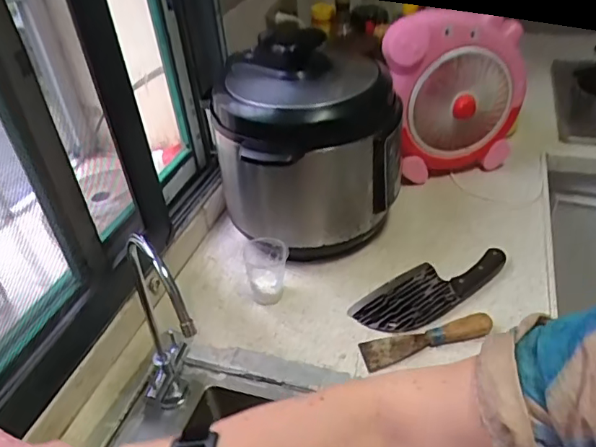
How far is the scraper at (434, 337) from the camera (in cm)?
68.2
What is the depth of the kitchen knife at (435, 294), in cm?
75.8
